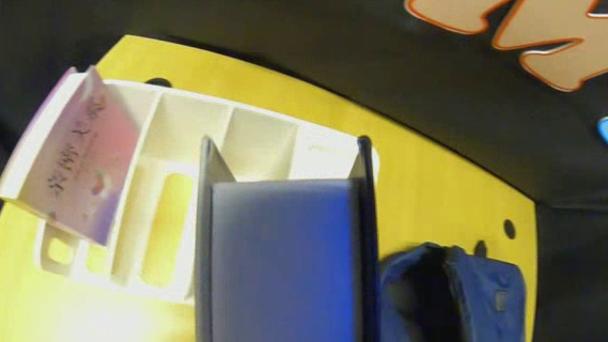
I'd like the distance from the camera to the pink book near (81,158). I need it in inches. approximately 11 in
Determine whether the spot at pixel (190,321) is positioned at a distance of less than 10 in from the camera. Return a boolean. false
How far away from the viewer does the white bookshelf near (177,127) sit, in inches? approximately 15 in
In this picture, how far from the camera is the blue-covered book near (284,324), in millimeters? approximately 70 mm
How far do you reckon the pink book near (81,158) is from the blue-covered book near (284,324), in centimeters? approximately 30 cm
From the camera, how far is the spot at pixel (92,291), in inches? approximately 15 in
